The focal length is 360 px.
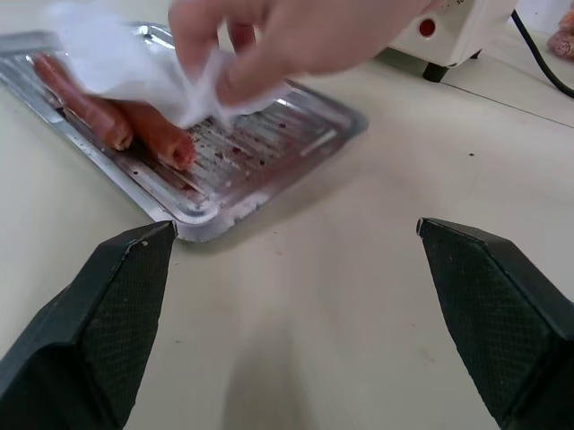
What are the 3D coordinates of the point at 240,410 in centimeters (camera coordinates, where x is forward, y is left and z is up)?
(9.9, 1.1, -5.6)

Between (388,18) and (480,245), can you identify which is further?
(388,18)

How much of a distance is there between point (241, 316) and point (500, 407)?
77mm

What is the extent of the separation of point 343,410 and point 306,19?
12.4cm

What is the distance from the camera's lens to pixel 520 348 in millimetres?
61

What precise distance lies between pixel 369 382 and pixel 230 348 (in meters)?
0.04

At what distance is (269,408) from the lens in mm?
101

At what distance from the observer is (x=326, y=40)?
119mm

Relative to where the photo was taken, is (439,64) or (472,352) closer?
(472,352)

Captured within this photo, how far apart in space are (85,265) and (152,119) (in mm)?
115

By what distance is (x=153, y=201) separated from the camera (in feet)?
0.48

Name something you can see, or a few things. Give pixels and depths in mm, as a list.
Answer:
- sausages (107, 121): 161 mm

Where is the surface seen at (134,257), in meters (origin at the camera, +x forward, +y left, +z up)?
(0.073, 0.030, -0.009)

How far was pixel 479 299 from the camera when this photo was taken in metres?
0.07

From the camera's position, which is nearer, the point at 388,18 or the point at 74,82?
the point at 388,18

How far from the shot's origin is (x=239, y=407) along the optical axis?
9.9 cm

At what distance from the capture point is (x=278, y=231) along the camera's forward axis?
15.2cm

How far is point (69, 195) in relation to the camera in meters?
0.15
